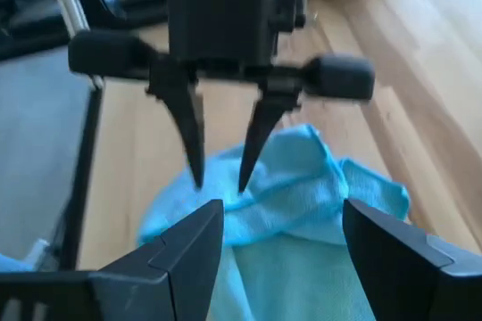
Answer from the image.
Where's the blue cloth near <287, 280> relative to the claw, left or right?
right
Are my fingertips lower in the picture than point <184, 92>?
yes
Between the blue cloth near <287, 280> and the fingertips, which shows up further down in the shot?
the blue cloth near <287, 280>
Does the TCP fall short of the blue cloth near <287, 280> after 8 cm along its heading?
yes
